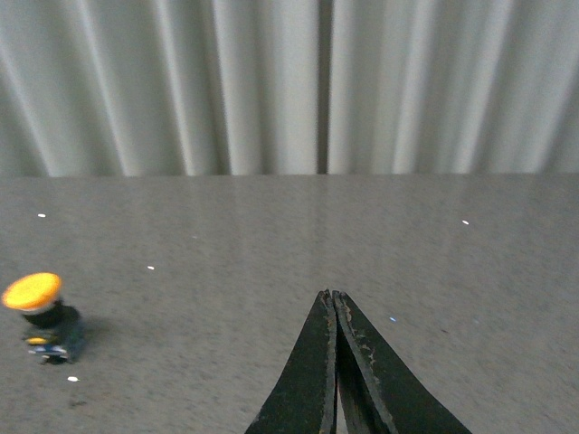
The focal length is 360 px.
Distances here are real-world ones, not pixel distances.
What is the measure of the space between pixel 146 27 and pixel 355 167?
1.340 ft

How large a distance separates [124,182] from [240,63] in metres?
0.28

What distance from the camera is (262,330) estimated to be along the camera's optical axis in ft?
1.12

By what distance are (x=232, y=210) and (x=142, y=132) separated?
23.4cm

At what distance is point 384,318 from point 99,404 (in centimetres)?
25.7

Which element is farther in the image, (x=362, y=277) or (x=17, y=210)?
(x=17, y=210)

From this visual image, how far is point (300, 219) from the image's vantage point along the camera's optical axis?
51.4 centimetres

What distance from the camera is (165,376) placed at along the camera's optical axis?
301mm

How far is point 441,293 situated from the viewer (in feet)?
1.25

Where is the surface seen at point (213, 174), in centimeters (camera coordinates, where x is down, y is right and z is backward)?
(-8.8, -14.3, -67.0)

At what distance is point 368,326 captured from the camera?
81 millimetres

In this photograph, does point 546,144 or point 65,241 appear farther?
point 546,144

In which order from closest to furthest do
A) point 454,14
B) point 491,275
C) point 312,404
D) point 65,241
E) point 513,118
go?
1. point 312,404
2. point 491,275
3. point 65,241
4. point 454,14
5. point 513,118

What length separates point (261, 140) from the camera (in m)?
0.64

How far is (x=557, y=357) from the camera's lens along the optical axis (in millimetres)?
313

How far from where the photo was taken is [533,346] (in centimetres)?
32.2

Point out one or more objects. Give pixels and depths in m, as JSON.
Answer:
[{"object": "yellow button", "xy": [33, 290], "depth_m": 0.281}]

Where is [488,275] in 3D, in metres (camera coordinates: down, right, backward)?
(0.061, 0.224, -0.405)
